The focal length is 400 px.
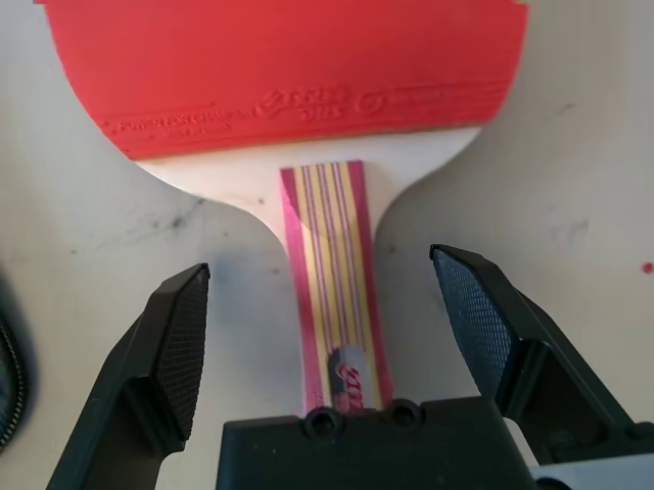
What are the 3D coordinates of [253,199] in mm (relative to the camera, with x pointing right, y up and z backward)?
(-20, 13, -120)

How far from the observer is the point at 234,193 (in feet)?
0.391

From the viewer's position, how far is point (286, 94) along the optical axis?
11.8 cm

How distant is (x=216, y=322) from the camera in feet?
0.462

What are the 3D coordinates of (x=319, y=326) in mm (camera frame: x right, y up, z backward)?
(-1, -24, -117)

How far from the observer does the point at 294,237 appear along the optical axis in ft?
0.385

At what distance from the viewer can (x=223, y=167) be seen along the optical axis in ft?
0.392

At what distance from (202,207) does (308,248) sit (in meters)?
0.045

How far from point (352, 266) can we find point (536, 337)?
0.052m

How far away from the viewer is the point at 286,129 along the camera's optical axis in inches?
4.70

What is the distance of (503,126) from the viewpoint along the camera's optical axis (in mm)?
149

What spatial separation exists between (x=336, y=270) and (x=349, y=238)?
0.033 feet

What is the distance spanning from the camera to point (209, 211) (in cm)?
13.9
